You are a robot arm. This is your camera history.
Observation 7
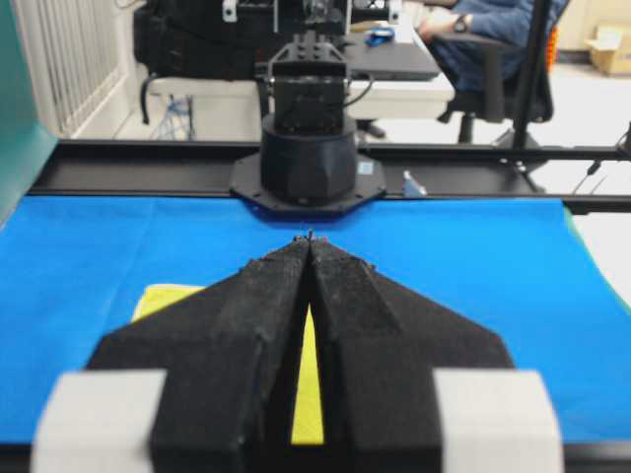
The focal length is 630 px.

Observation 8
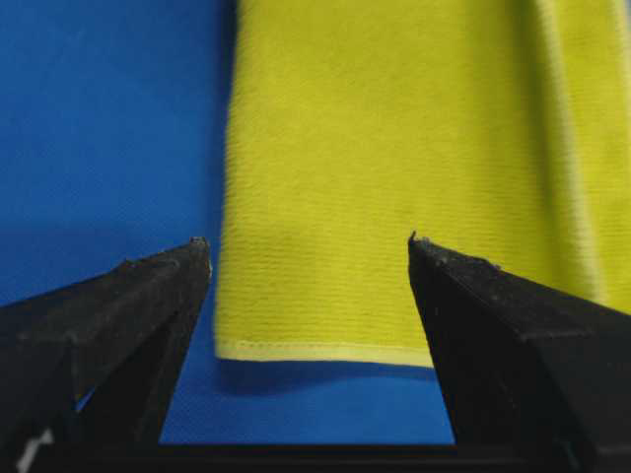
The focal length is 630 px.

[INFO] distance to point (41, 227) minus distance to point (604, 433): 5.1 inches.
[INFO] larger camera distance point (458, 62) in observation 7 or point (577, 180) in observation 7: Point (458, 62) in observation 7.
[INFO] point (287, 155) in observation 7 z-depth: 30.7 inches.
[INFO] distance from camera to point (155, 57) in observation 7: 56.0 inches.
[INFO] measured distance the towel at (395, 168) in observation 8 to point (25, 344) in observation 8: 5.8 inches.
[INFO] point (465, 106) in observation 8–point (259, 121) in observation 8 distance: 2.9 inches.
